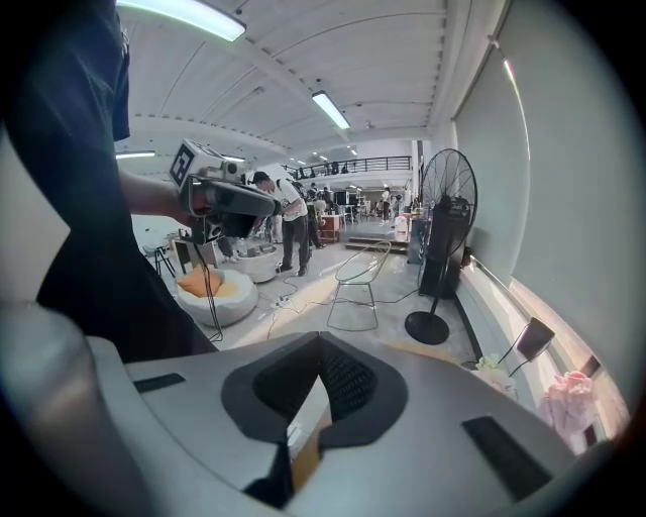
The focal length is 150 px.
- How far is the spot at pixel (453, 199) located from the spot at pixel (353, 117) in m?
- Roughly 3.07 metres.
- Depth to the spot at pixel (353, 117), please. (in m)
- 2.55 metres or so.
- For this image, determine the depth of the spot at pixel (211, 314). (in m)
- That's 1.21 metres.
- Between the spot at pixel (453, 199) and the spot at pixel (403, 234), which is at greater depth?
- Looks like the spot at pixel (403, 234).
- How far back from the lens is the spot at pixel (365, 130) in m?
- 3.09 metres, roughly.
